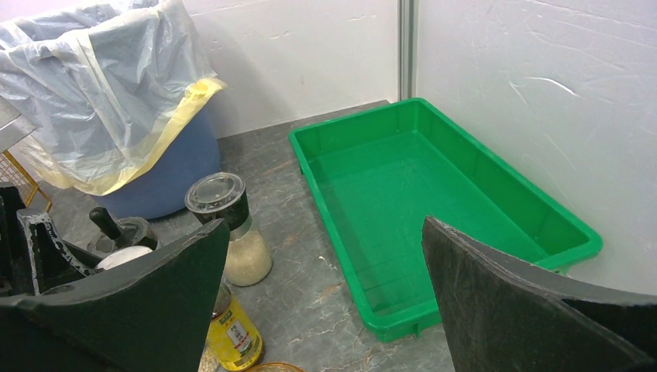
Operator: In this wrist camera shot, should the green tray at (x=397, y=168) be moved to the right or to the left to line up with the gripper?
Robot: Left.
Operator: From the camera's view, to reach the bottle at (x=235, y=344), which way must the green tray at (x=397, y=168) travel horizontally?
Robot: Left.
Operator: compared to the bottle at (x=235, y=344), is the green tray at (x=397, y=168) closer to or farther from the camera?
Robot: Farther.
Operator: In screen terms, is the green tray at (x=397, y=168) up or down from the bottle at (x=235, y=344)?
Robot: Up.
